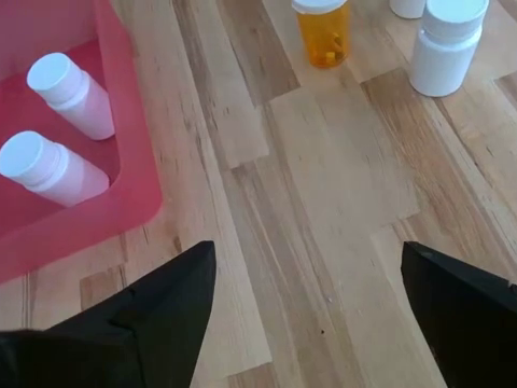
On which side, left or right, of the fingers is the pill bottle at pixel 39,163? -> Left
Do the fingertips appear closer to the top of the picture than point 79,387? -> Yes
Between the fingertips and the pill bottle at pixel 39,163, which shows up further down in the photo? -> The fingertips
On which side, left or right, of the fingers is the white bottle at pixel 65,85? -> Left
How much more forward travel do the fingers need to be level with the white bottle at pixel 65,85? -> 179 mm
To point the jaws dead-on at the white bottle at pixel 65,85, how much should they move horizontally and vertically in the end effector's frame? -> Left by 175 mm, up by 41 mm
